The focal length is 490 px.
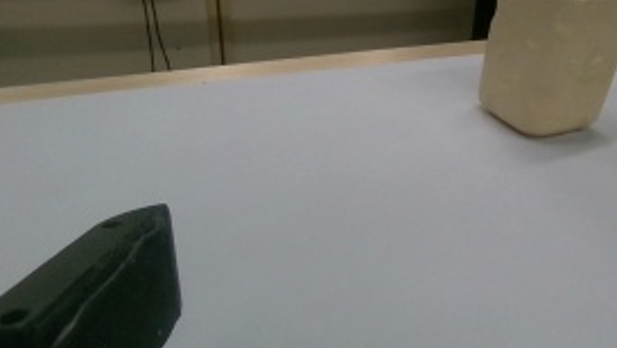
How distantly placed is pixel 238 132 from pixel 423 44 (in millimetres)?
1661

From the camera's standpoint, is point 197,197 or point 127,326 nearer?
point 127,326

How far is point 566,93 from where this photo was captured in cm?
34.7

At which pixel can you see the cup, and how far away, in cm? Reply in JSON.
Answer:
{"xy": [557, 53], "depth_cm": 33.0}

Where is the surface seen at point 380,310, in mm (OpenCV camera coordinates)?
(34, 64, 224)

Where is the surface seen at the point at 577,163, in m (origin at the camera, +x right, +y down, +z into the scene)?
(0.197, -0.008, 0.340)

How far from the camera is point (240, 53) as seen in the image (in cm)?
160.2

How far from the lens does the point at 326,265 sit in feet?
0.82

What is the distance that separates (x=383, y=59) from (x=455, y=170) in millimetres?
284

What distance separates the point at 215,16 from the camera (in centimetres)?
150.6

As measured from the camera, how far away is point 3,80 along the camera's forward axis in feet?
4.43

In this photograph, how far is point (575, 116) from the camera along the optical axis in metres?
0.36

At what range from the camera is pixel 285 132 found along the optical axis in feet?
1.22

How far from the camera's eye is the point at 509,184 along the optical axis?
316 mm

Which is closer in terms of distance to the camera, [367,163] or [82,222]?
[82,222]

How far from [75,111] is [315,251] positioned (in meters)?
0.24

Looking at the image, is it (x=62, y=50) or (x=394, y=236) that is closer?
(x=394, y=236)

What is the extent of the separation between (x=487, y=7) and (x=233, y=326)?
1492 millimetres
